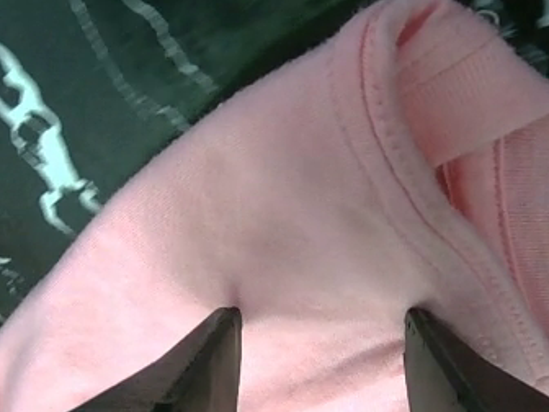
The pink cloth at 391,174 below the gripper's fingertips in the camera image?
No.
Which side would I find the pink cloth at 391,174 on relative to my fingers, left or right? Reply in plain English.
The pink cloth at 391,174 is positioned to the gripper's right.
